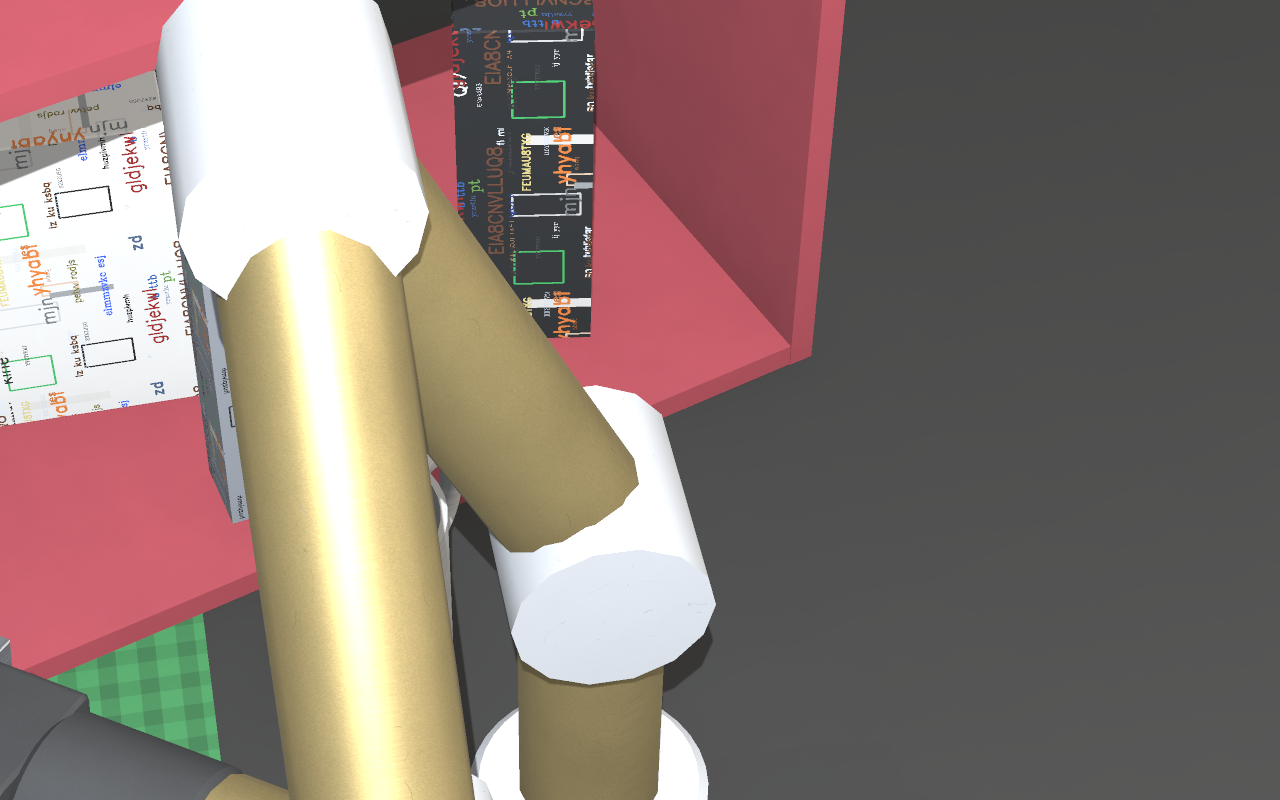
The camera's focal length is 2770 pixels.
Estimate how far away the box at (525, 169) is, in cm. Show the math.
True size ≈ 6.2 cm
Edges: (456, 169), (592, 169)
Apparent size = 592 - 456 = 136 px
Depth = focal length · true size / apparent size = 2770 · 6.2 / 136 = 126.3 cm
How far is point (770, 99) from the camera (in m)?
1.271
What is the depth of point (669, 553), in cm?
98.5
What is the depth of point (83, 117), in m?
1.197
